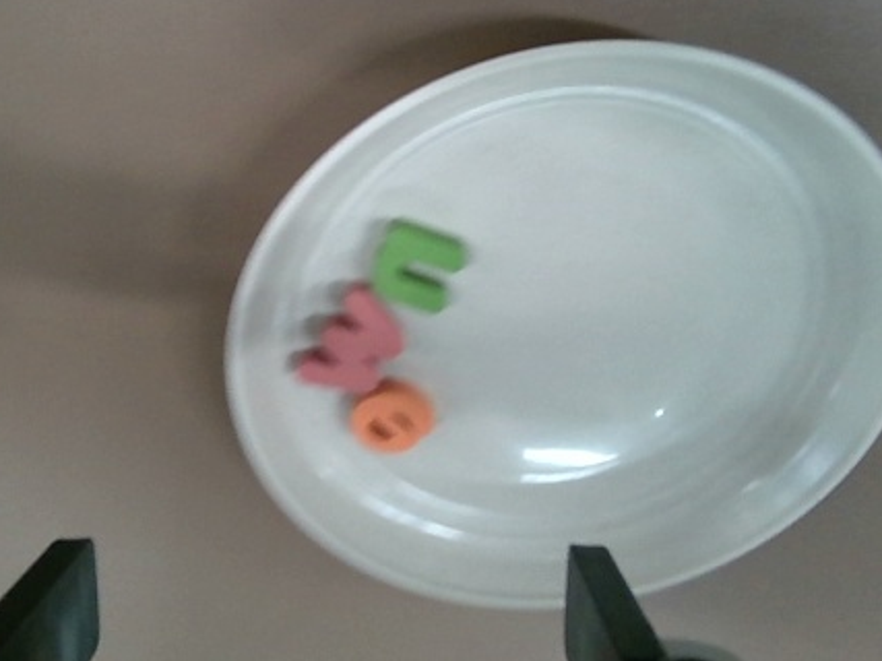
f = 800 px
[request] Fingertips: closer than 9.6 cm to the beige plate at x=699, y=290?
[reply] no
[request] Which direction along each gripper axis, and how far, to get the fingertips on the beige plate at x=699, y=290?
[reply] right: 10.4 cm, up: 4.5 cm, forward: 8.0 cm
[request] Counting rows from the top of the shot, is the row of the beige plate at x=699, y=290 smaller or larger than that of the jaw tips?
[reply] smaller
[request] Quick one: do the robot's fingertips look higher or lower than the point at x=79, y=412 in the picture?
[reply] lower
